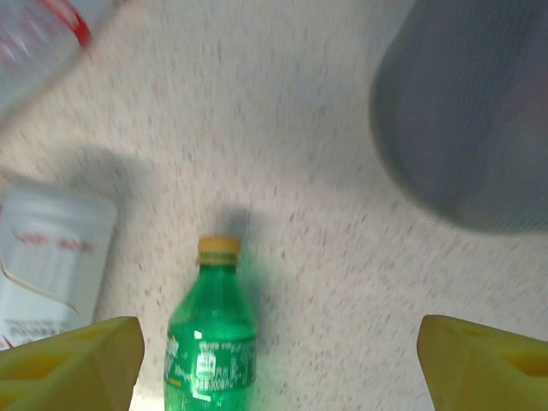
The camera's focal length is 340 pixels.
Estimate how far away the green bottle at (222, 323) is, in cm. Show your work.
Real size ~ 5.6 cm
Opposite edges: (170, 321), (257, 326)
Size in pixels = sqrt((257 - 170)**2 + (326 - 321)**2) = 87 px
Distance = focal length * real size / size in pixels = 340 * 5.6 / 87 = 21.9 cm
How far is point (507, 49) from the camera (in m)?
0.132
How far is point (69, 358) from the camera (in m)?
0.067
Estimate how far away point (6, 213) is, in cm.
20.1
